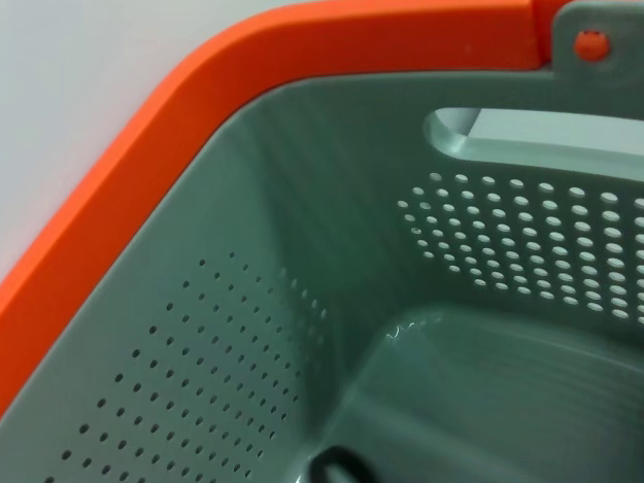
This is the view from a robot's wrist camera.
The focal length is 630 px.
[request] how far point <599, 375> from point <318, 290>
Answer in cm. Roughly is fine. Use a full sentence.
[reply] The straight-line distance between point <599, 375> and point <318, 290> is 13 cm.
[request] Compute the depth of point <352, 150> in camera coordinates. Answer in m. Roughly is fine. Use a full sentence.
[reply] Along the camera's viewing axis, point <352, 150> is 0.24 m out.
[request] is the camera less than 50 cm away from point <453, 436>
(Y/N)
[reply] Y.
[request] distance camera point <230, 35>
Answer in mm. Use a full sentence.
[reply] The z-distance from the camera to point <230, 35> is 208 mm.
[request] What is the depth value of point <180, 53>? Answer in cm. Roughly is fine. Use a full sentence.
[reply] Looking through the camera, point <180, 53> is about 22 cm away.
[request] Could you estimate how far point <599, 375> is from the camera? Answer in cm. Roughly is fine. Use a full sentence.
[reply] The camera is separated from point <599, 375> by 29 cm.
